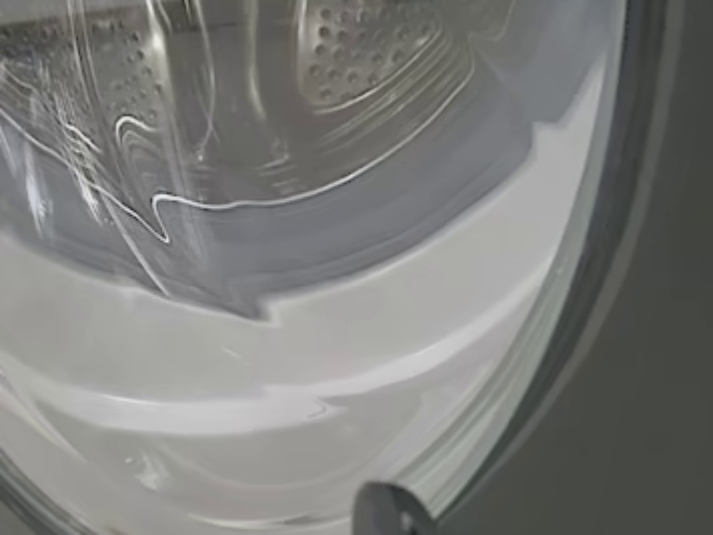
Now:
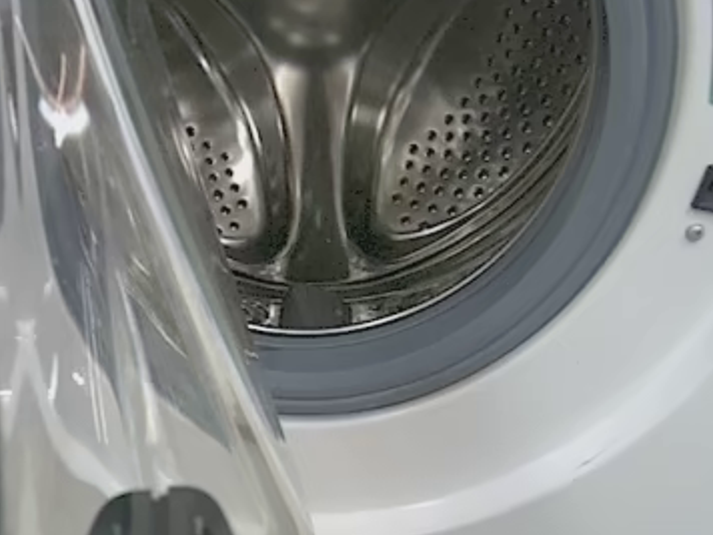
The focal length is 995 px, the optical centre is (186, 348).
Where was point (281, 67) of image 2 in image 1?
out of view
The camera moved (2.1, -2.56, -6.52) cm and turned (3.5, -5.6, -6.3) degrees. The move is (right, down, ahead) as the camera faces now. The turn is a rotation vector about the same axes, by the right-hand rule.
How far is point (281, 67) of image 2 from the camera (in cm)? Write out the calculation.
In image 1: out of view, so can't triangulate
Estimated depth ~ 75.9 cm
